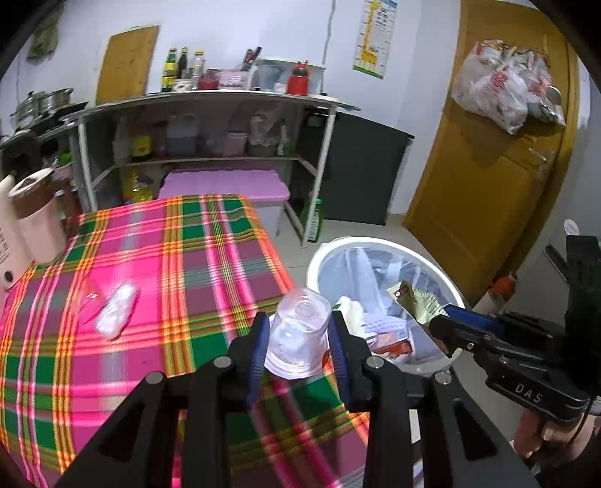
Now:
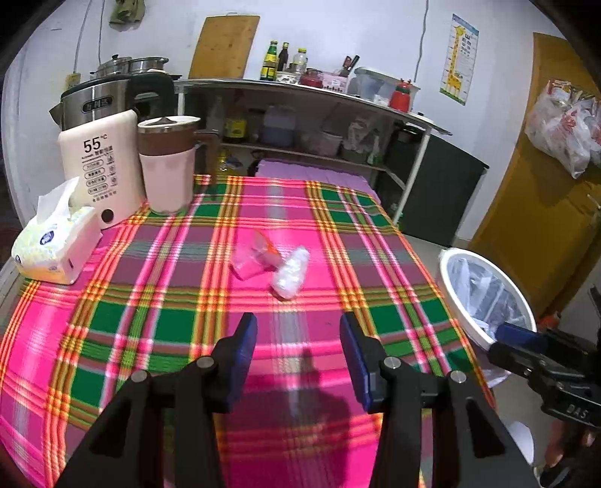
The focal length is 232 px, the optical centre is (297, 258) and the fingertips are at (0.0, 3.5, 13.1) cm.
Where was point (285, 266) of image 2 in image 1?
[106, 307]
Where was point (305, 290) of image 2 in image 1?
[130, 327]
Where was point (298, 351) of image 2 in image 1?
[115, 391]
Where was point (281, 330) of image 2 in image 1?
[106, 370]
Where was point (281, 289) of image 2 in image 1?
[100, 332]
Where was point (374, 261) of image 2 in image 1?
[213, 280]
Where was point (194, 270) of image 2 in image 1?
[56, 318]
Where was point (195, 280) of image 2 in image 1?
[55, 328]
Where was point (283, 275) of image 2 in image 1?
[101, 317]
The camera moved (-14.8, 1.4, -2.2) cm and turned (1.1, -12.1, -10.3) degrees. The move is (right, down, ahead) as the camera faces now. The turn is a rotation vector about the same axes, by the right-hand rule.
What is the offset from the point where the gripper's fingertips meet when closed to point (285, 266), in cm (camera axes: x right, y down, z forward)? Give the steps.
In image 1: (106, 307)
Lens distortion: too large to triangulate
Estimated depth: about 22.9 cm
Right of the camera = (x - centre x) * depth / focal length = (285 - 297) * 22.9 / 232 = -1.2 cm
Down from the camera = (y - centre y) * depth / focal length = (266 - 258) * 22.9 / 232 = 0.8 cm
From the fingertips = (right, down, depth) - fingertips = (-1.2, 0.8, 22.9) - (0.0, 3.5, 13.1) = (-1.2, -2.7, 9.8) cm
Between the fingers? no
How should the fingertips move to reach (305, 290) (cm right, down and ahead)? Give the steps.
In image 1: (130, 327)
Lens distortion: too large to triangulate
Estimated depth: about 23.9 cm
Right of the camera = (x - centre x) * depth / focal length = (305 - 297) * 23.9 / 232 = 0.8 cm
Down from the camera = (y - centre y) * depth / focal length = (290 - 258) * 23.9 / 232 = 3.3 cm
From the fingertips = (right, down, depth) - fingertips = (0.8, 3.3, 23.9) - (0.0, 3.5, 13.1) = (0.8, -0.2, 10.8) cm
Between the fingers? no
